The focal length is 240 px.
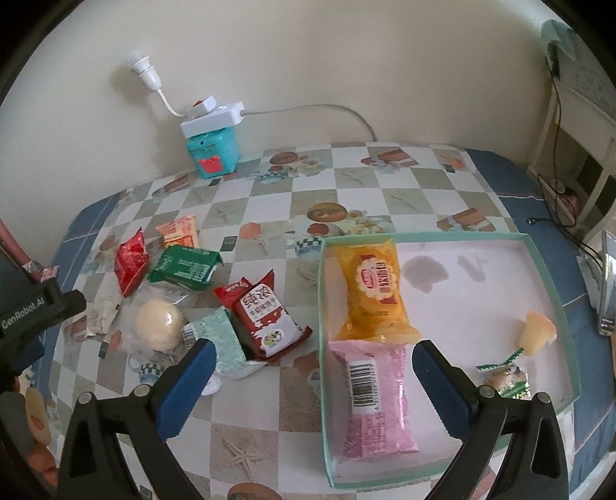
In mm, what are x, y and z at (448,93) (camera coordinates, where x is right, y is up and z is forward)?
(271, 353, 310)

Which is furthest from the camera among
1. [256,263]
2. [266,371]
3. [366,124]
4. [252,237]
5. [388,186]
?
[366,124]

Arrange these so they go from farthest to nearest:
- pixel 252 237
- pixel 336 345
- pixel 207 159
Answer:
pixel 207 159 > pixel 252 237 > pixel 336 345

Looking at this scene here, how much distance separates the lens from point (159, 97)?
0.295 m

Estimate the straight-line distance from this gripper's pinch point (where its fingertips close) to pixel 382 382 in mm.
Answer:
70

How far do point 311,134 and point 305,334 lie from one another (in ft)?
1.251

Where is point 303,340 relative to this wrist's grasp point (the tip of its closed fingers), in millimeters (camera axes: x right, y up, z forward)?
(-8, -26, 77)

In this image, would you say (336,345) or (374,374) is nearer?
(374,374)

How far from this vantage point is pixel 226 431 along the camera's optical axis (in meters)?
0.171

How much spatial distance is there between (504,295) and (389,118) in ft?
1.231

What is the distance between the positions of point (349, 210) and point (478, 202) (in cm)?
21.9

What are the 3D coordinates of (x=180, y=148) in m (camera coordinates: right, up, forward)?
(-0.283, 0.264, 0.401)

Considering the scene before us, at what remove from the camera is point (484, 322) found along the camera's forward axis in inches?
7.86

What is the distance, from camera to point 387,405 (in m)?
0.143

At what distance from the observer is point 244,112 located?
32.0cm

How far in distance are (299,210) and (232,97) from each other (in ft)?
0.869

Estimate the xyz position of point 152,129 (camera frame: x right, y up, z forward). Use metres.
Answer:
(-0.340, 0.302, 0.351)

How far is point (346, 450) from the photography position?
0.138 meters

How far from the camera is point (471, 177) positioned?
338 millimetres

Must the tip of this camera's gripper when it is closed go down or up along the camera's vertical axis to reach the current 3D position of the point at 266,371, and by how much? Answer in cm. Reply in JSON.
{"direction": "down", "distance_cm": 5.6}

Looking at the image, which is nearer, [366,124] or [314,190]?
[314,190]

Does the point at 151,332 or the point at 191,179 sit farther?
the point at 191,179

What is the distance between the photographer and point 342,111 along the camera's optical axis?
369 millimetres

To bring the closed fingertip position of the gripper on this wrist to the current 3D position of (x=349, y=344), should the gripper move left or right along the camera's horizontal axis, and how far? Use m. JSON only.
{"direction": "right", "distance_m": 0.029}

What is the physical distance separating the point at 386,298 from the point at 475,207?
0.251 m

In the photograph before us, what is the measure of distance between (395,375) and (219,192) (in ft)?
1.224

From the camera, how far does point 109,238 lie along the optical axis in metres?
0.348
